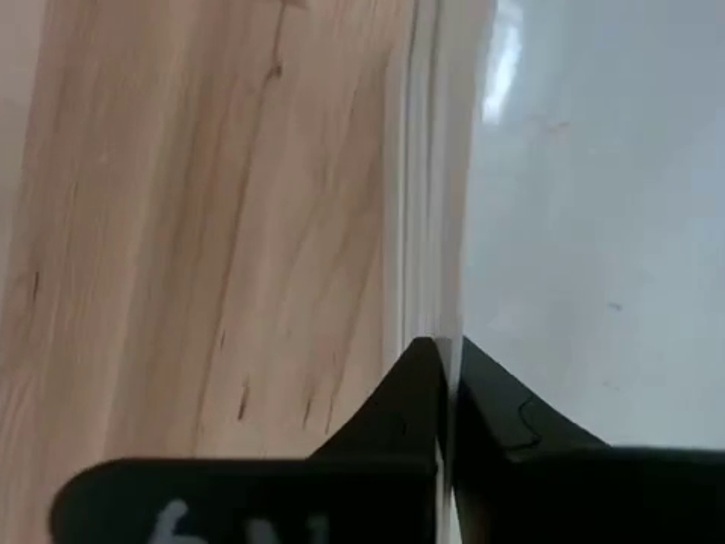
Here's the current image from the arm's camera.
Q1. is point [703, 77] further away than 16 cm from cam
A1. yes

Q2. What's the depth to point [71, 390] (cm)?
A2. The depth is 19.7 cm.

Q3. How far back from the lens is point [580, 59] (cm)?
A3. Maybe 19.2 cm.

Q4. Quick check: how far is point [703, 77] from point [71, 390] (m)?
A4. I get 0.294 m.

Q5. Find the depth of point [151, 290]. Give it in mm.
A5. 196 mm or so.

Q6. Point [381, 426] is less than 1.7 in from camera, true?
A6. no

